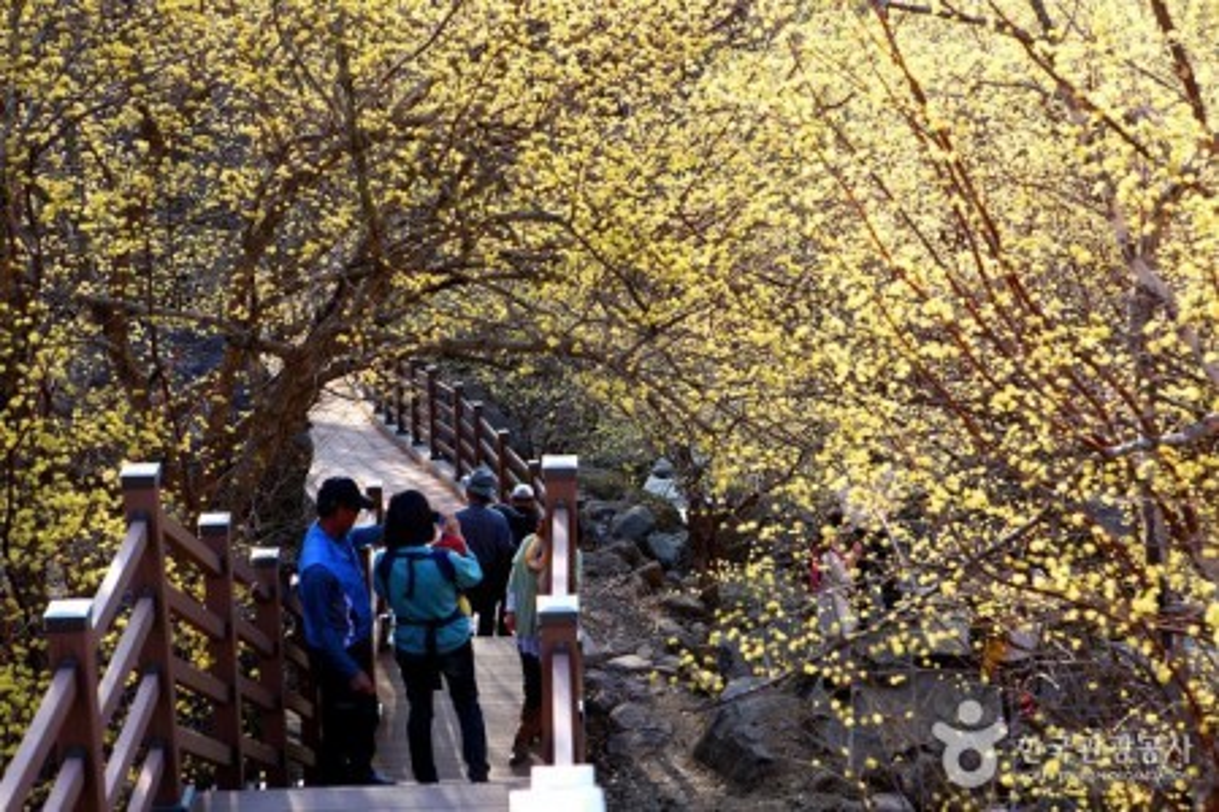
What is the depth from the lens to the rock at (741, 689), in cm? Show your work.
Edges: (720, 696), (763, 679)
Actual span across the view ≈ 40.1 cm
Span in the image = √((763 - 720)² + (696 - 679)²) = 46 px
Focal length ≈ 1720 px
Depth = focal length · actual span / span in the image = 1720 · 40.1 / 46 = 1499.4 cm
